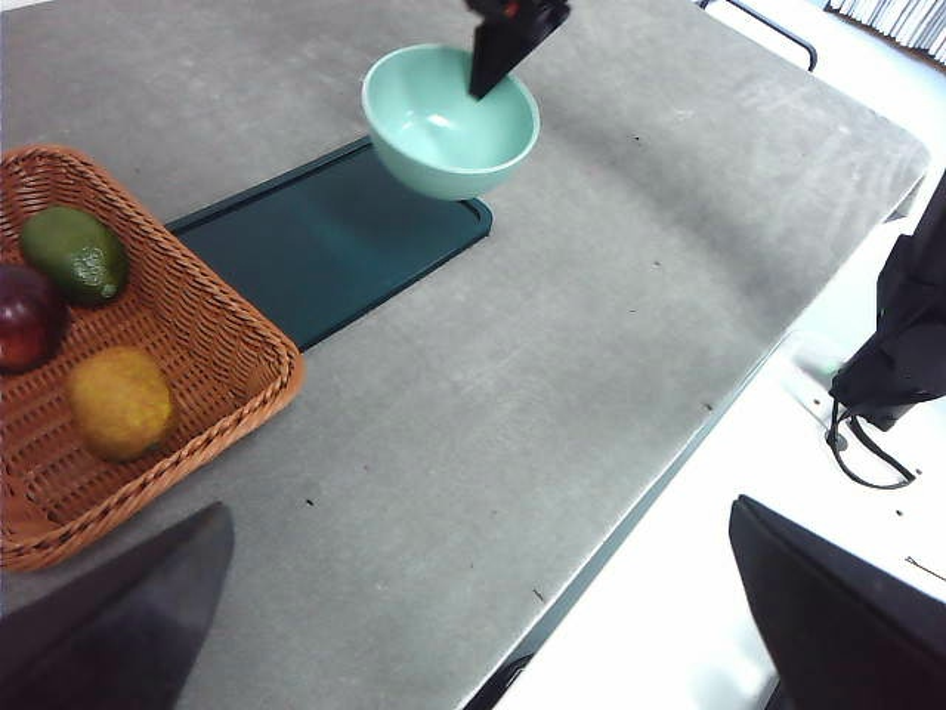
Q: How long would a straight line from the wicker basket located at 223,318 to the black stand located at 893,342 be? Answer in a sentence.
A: It's about 47.6 centimetres.
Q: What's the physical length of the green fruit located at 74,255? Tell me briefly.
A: Probably 7.6 centimetres.
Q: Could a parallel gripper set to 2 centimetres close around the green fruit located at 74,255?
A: no
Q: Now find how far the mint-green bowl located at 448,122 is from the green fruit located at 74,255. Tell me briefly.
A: About 29.8 centimetres, straight-line.
